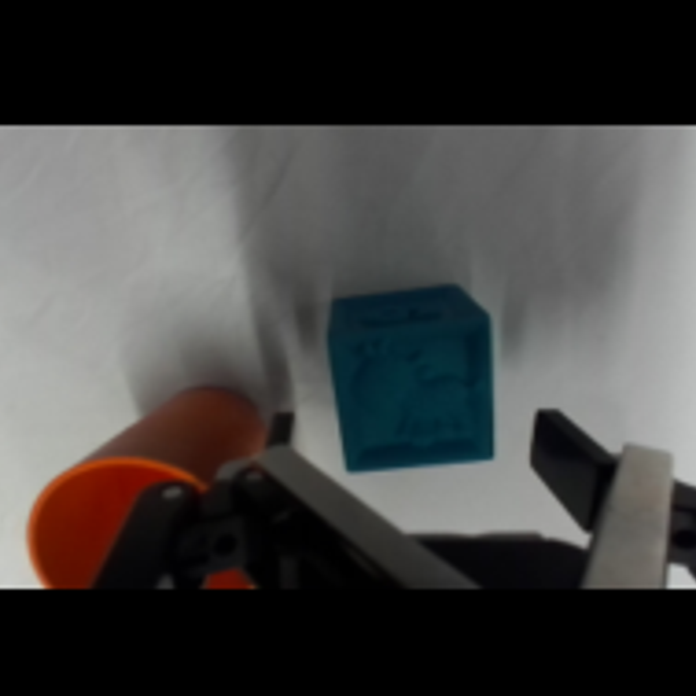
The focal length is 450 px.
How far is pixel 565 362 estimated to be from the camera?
199 mm

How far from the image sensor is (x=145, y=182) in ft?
0.59

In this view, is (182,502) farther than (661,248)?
No

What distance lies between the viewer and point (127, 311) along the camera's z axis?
19.5 centimetres

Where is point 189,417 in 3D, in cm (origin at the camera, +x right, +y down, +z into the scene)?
(-6.0, 2.7, 16.5)

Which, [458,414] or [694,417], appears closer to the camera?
[458,414]

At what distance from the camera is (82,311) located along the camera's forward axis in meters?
0.20

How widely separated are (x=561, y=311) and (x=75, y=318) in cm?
21.3

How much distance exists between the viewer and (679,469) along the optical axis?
211 mm

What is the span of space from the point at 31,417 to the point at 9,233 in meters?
0.09

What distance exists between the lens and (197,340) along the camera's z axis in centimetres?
19.8

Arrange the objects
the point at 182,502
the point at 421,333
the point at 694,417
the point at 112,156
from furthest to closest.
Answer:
the point at 694,417 > the point at 112,156 > the point at 421,333 > the point at 182,502

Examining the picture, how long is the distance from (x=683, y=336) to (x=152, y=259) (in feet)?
0.75

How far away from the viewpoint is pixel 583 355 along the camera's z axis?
0.650 feet

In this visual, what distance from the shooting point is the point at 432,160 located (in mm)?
178

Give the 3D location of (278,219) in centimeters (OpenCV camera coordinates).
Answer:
(-2.9, -5.3, 18.4)

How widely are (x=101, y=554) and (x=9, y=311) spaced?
118 mm

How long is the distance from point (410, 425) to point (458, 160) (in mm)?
104

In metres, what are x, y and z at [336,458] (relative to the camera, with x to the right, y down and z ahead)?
(-0.006, 0.054, 0.214)

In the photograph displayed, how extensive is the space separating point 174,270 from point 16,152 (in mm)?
77

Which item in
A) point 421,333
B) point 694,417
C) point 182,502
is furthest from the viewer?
point 694,417

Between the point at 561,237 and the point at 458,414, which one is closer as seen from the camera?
the point at 458,414

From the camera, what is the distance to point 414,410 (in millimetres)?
155
